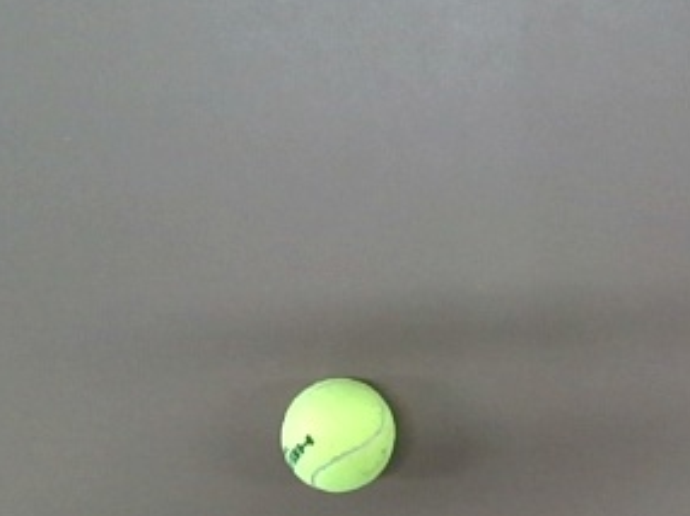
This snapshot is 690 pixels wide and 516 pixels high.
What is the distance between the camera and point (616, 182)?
0.544 metres

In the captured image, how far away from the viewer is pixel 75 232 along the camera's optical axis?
59.5 centimetres

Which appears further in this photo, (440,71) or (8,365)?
(8,365)

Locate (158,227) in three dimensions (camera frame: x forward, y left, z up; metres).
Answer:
(0.588, 0.111, 0.018)

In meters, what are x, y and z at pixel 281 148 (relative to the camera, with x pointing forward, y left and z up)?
(0.570, 0.036, 0.065)

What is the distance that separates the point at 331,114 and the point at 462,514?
0.263m

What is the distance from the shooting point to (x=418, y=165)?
55.9cm

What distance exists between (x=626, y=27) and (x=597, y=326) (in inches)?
7.03

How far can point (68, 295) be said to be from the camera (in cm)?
60.2

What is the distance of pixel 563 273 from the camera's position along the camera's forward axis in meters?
0.557

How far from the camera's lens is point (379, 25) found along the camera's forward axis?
55.0 cm

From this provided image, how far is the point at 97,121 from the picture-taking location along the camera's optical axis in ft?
1.912

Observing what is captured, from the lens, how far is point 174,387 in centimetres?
60.2

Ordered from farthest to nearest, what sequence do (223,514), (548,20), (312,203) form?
(223,514), (312,203), (548,20)

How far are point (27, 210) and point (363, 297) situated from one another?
0.683ft

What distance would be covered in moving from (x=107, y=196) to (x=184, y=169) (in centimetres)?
5.0

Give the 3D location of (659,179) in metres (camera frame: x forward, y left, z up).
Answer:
(0.540, -0.187, 0.047)

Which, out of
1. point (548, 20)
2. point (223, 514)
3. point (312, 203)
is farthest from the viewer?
point (223, 514)

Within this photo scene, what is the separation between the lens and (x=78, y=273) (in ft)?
1.965

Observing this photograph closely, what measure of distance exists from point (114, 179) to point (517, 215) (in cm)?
24.2

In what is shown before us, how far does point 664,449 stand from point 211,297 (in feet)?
0.976

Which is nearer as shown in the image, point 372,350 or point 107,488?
point 372,350
